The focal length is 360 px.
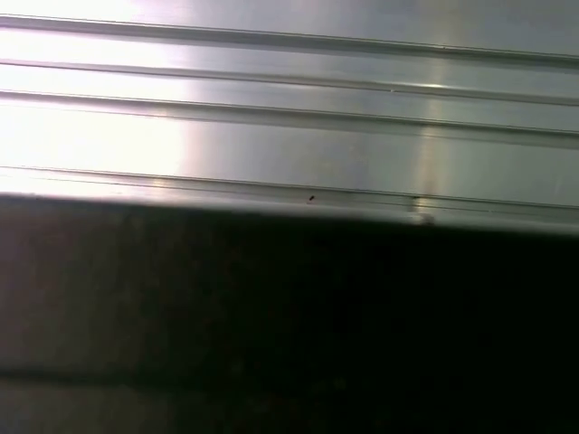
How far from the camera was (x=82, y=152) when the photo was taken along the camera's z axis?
18.8 cm

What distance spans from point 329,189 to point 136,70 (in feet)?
0.388

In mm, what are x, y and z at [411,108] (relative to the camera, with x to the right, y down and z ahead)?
(64, -60, 187)

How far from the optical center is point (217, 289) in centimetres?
16.2

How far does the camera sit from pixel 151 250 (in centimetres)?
16.3

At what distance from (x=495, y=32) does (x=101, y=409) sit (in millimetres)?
267

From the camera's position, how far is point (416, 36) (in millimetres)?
181

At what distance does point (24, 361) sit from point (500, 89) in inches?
10.66

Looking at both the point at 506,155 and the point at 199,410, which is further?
the point at 506,155

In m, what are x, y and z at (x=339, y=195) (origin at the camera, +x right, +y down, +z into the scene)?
(0.027, -0.014, 0.189)

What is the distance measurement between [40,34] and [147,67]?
58mm

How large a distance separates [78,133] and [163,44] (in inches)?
2.53

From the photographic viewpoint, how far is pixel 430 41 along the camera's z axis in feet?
0.593

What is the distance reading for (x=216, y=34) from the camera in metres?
0.182

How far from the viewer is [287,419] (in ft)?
0.528

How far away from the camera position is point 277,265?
162 mm

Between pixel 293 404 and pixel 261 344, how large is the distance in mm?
30

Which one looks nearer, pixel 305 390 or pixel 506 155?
pixel 305 390

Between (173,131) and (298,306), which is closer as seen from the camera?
(298,306)

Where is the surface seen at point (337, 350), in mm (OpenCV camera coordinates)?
(22, 58, 162)

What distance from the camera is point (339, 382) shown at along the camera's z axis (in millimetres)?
161
